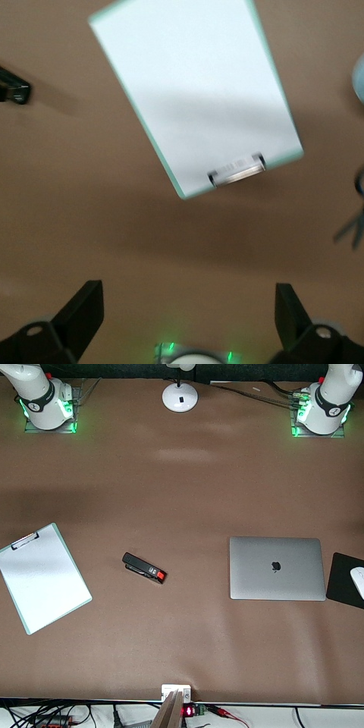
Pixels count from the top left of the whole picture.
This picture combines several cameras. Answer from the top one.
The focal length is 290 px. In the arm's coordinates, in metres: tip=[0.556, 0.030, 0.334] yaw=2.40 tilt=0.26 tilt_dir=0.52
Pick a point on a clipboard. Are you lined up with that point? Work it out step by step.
Clipboard: pixel (194, 91)
Going straight down, the gripper lands at: (218, 147)
Gap right in the image ~ -0.037 m
Gap up in the image ~ 0.088 m
Image right, in the arm's axes = (cos(yaw), sin(yaw)) = (cos(2.40), sin(2.40)) = (-0.737, 0.675)
Image up, in the arm's axes = (-sin(yaw), cos(yaw)) = (-0.675, -0.737)
Move = gap right * image right + gap up * image up = -0.037 * (-0.737, 0.675) + 0.088 * (-0.675, -0.737) = (-0.032, -0.090) m
Goal = tip + move = (0.556, 0.030) + (-0.032, -0.090) = (0.524, -0.060) m
Distance to move = sqrt((-0.032)**2 + (-0.090)**2) = 0.096 m
Lined up (within 0.02 m)? 0.096 >= 0.02, so no
